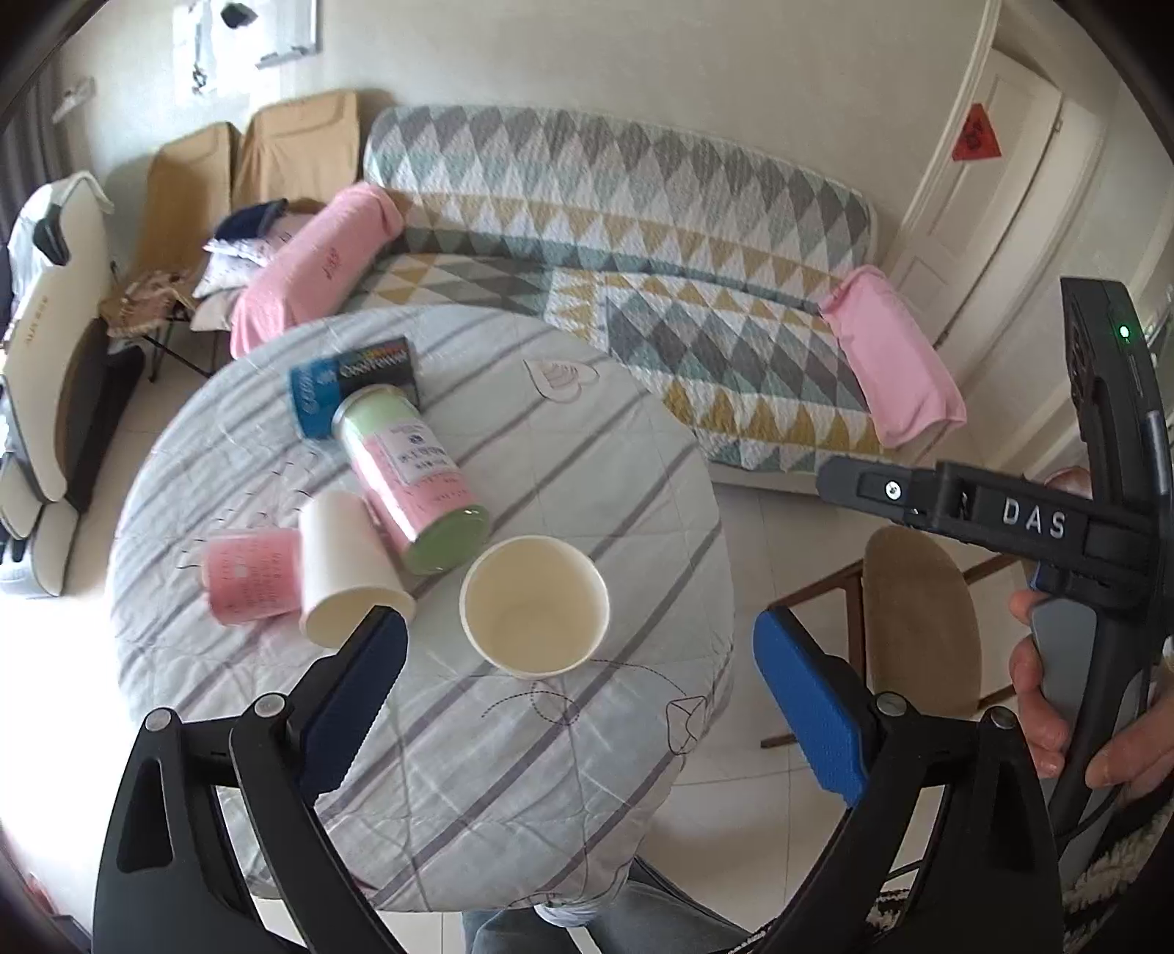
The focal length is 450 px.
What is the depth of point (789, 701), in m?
0.091
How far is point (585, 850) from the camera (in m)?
0.214
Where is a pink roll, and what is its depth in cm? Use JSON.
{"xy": [250, 577], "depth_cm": 22.9}
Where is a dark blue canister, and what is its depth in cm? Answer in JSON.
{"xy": [353, 382], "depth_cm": 32.8}
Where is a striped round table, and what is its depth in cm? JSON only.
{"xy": [602, 470], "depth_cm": 37.3}
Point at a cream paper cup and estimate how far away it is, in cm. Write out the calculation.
Position in the image: (534, 606)
Edges: (464, 630), (604, 583)
Span in the image = sqrt((604 - 464)^2 + (630 - 583)^2) = 148 px
Physical span: about 7.5 cm
Distance = focal length * physical span / span in the image = 450 * 7.5 / 148 = 22.8 cm
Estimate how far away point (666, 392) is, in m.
0.940
